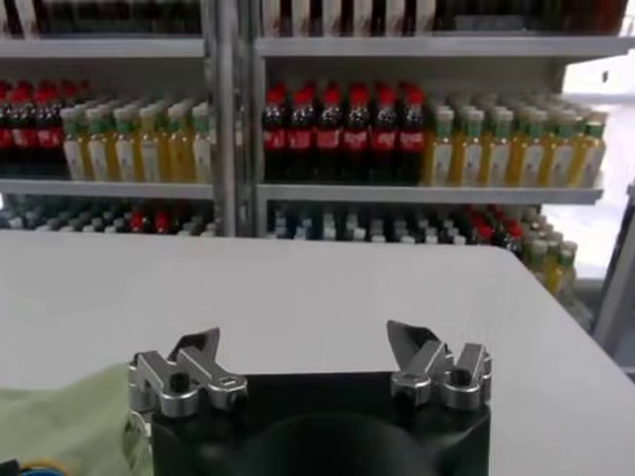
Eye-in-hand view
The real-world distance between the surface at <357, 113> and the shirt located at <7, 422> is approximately 0.955 m.
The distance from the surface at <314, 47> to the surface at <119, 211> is 0.806 m.
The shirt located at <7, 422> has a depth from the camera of 0.309 m.
